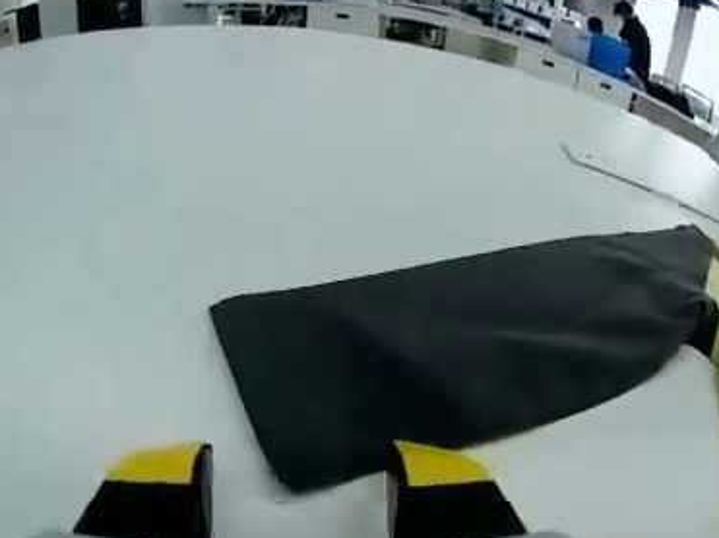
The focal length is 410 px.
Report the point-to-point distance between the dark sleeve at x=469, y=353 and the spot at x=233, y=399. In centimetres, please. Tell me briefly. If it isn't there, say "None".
Looks like 10.0 cm.

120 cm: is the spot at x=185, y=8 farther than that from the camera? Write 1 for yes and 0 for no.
1

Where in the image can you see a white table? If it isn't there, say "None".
x=43, y=227

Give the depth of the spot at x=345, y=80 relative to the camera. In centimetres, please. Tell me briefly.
Somewhere near 50.9 cm.

